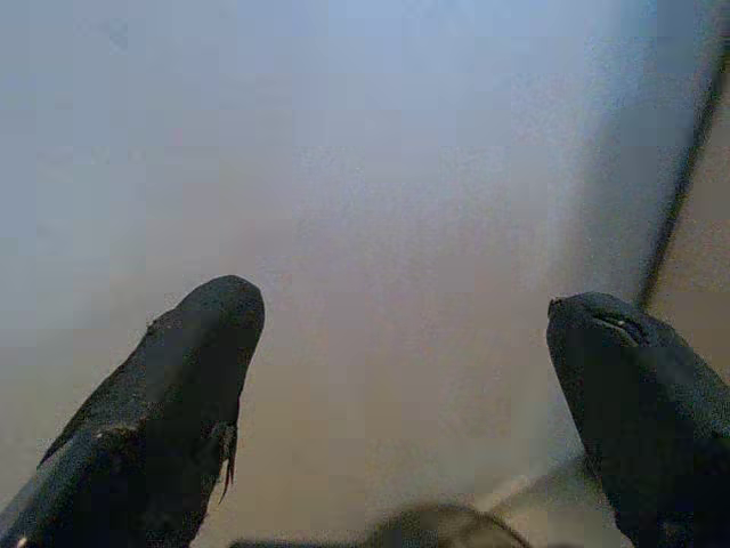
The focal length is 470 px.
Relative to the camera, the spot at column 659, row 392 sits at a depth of 7 cm.
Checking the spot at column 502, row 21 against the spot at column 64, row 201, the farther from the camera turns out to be the spot at column 502, row 21.
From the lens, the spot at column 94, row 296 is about 23 cm away.
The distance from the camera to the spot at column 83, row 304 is 23 cm.
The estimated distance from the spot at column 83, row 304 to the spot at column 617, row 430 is 23 cm.
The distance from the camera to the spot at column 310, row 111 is 22 cm.
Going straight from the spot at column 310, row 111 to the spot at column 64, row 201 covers 12 cm.
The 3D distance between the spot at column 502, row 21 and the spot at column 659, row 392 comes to 23 cm.
